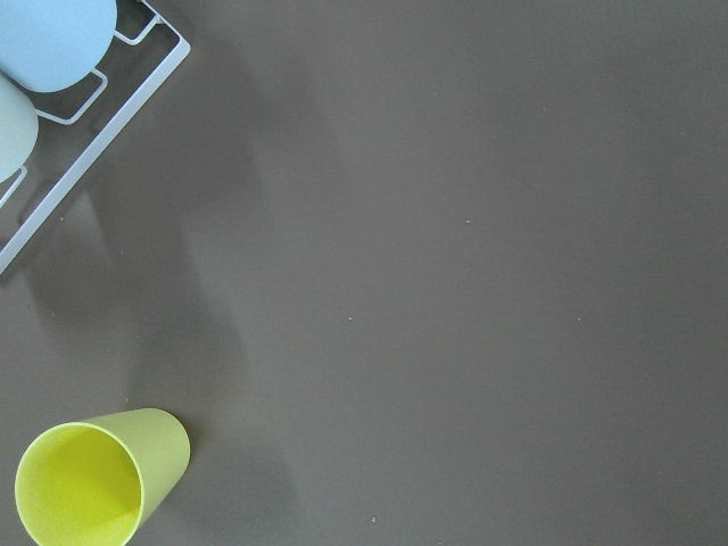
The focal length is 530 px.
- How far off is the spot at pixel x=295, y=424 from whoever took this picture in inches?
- The spot at pixel x=295, y=424 lies at roughly 14.0 inches from the camera.
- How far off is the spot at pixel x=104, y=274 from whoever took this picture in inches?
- The spot at pixel x=104, y=274 lies at roughly 14.7 inches from the camera.
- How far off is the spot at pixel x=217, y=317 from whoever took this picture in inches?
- The spot at pixel x=217, y=317 lies at roughly 14.3 inches from the camera.
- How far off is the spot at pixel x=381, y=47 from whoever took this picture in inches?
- The spot at pixel x=381, y=47 lies at roughly 14.0 inches from the camera.
